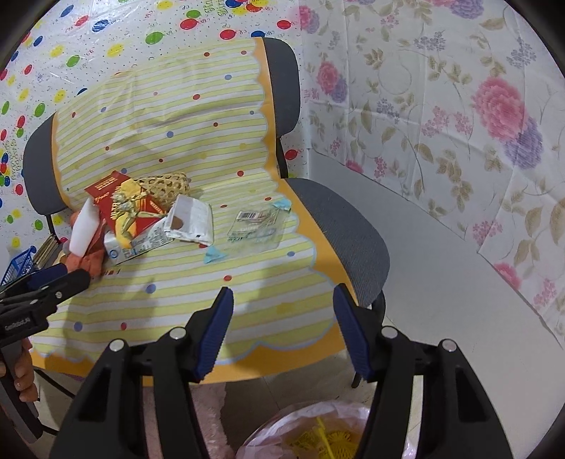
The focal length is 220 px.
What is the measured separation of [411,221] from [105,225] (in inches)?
24.19

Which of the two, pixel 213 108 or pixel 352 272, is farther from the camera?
pixel 213 108

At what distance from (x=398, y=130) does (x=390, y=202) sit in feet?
0.614

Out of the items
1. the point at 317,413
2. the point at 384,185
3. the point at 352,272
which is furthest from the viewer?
the point at 384,185

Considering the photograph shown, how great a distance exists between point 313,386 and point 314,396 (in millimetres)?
32

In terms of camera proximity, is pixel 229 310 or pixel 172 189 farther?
pixel 172 189

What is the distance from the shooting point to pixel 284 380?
1.740 ft

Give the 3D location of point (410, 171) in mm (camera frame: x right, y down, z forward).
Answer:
(288, -150, 410)

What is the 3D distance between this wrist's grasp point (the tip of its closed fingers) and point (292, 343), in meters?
0.086

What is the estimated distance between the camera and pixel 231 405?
18.45 inches

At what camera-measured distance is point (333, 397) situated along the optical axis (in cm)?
48.0

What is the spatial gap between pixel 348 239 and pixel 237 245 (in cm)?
14.2

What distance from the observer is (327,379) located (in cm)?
52.4

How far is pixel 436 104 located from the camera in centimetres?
27.7

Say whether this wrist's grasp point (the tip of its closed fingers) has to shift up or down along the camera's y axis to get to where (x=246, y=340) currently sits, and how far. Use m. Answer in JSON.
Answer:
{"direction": "down", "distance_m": 0.059}

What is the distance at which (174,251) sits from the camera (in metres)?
0.284

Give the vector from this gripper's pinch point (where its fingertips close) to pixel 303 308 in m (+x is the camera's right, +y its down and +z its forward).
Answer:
(0.020, 0.031, 0.074)

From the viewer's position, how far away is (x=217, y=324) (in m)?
0.087

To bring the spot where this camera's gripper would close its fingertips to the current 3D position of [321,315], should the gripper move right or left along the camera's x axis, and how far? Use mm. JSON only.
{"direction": "right", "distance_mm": 37}

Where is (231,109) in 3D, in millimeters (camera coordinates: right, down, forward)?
(-103, -266, 384)

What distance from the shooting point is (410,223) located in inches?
18.22

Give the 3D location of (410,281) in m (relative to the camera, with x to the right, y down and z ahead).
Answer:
(0.351, 0.119, 0.514)

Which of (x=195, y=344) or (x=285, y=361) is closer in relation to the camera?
(x=195, y=344)

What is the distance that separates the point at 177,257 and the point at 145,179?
17.7 cm

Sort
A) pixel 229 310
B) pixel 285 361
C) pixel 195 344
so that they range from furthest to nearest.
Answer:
pixel 285 361 > pixel 229 310 > pixel 195 344

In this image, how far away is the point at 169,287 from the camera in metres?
0.229

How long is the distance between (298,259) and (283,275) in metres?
0.028
